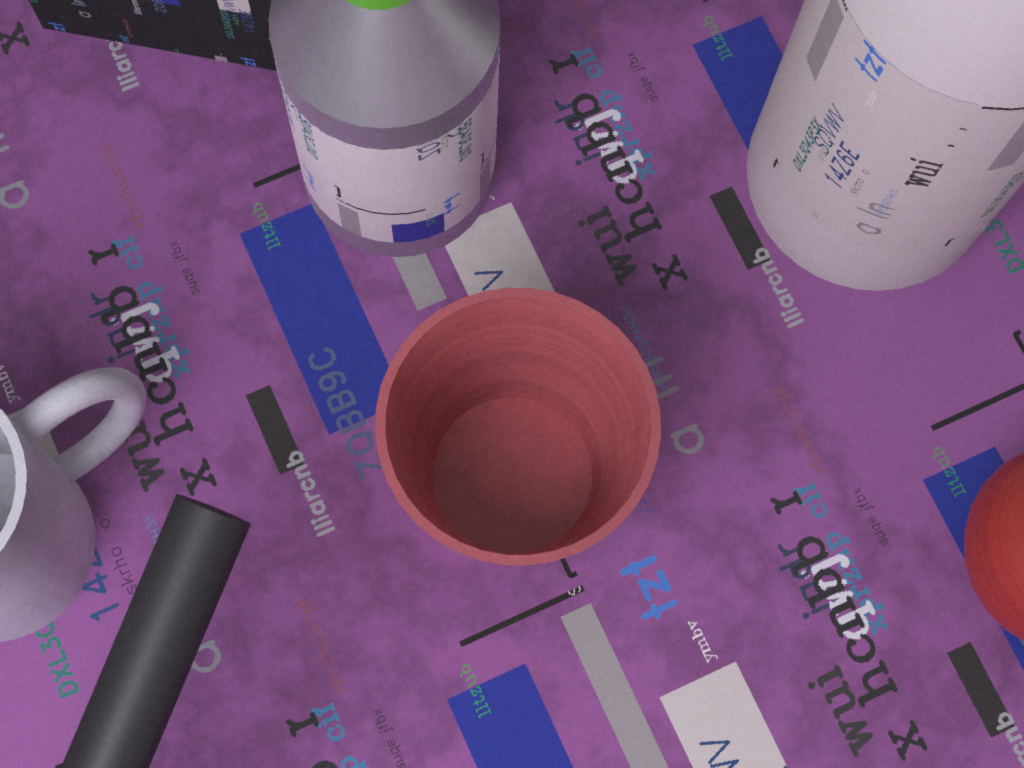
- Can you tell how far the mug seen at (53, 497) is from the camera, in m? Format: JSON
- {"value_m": 0.525}
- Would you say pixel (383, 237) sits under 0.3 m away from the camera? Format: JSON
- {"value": false}
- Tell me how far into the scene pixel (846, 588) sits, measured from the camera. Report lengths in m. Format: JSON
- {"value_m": 0.585}
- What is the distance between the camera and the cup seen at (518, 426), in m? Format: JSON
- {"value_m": 0.593}
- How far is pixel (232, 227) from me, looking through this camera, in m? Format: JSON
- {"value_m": 0.614}
